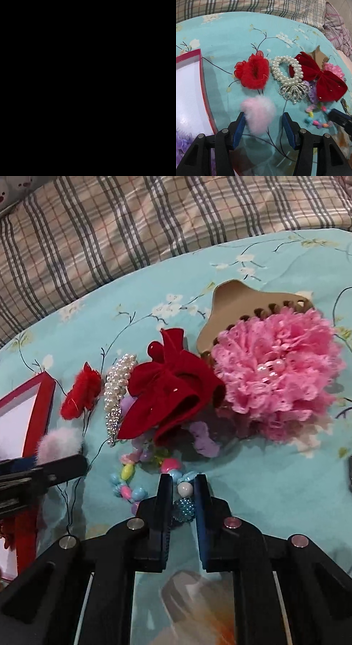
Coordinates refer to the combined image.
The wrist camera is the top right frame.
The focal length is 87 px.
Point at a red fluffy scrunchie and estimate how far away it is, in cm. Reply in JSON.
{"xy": [252, 73], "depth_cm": 12.2}
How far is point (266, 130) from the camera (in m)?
0.11
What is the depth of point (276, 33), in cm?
18.8
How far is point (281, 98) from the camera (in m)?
0.14
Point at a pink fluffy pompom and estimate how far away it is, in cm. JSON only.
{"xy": [258, 114], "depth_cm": 10.0}
